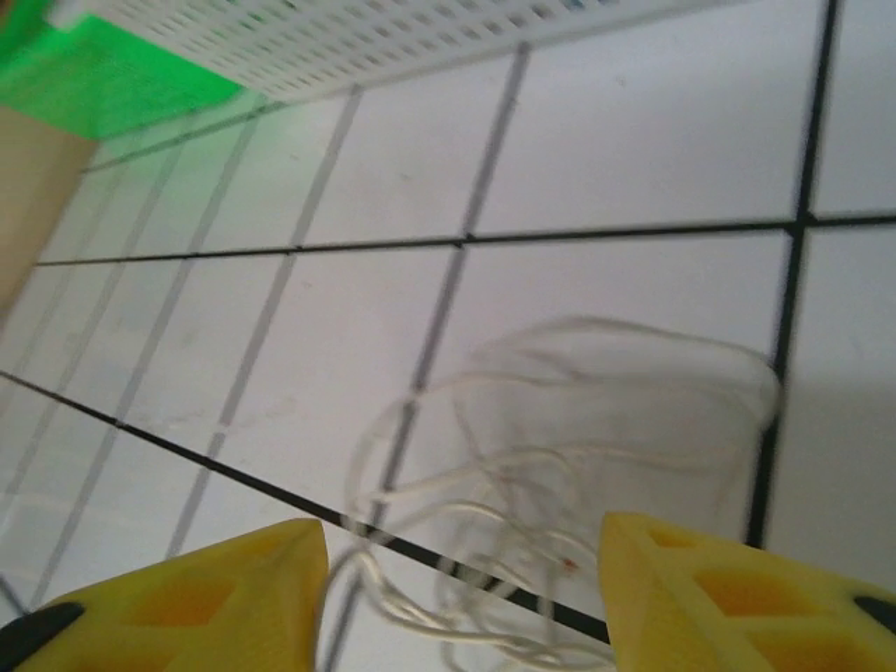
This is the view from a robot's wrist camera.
To center the gripper on the white basket at column 290, row 49, go left or right? Use a full sentence.
From the hand's current position, the white basket at column 290, row 49 is to the left.
tell me up or down in the wrist image to point at the green basket at column 91, row 80
Use a full sentence.
In my own camera frame, to point at the green basket at column 91, row 80 I have to go up.
how much to nudge the hand left or right for the green basket at column 91, row 80
Use a full sentence.
The arm's lateral step to align the jaws with the green basket at column 91, row 80 is 24.1 centimeters to the left.
What is the depth value of the green basket at column 91, row 80? Use a full sentence.
Judging by eye, the green basket at column 91, row 80 is 36.5 centimeters from the camera.
